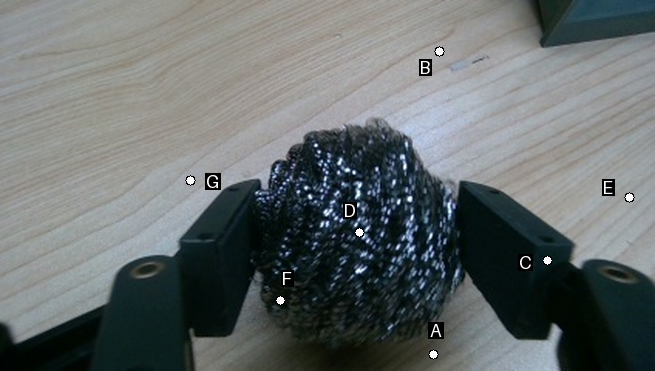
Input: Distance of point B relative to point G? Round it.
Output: 13 cm
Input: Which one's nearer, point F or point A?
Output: point F
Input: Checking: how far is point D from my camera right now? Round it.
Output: 7 cm
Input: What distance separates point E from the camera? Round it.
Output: 13 cm
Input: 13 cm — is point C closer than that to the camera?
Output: yes
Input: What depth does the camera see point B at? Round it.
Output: 16 cm
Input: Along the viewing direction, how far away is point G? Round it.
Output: 13 cm
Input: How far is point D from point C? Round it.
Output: 4 cm
